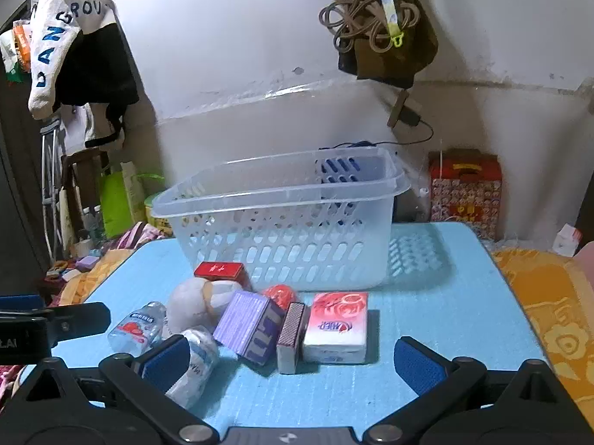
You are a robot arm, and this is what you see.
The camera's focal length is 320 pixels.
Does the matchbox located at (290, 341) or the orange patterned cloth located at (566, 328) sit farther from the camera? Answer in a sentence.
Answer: Of the two, the matchbox located at (290, 341) and the orange patterned cloth located at (566, 328), the farther is the orange patterned cloth.
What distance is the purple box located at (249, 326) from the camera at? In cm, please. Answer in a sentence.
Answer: Looking through the camera, the purple box located at (249, 326) is about 25.8 cm away.
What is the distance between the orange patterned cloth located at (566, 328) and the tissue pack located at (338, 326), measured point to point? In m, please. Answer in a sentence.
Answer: The segment joining the orange patterned cloth located at (566, 328) and the tissue pack located at (338, 326) has a length of 0.565 m.
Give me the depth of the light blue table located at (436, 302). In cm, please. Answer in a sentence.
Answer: The distance between the lens and the light blue table located at (436, 302) is 31.3 cm.
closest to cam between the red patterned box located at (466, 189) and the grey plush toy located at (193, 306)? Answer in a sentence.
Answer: Out of the red patterned box located at (466, 189) and the grey plush toy located at (193, 306), closest to the camera is the grey plush toy.
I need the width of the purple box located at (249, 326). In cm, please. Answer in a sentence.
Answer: From the image, the width of the purple box located at (249, 326) is estimated at 5.1 cm.
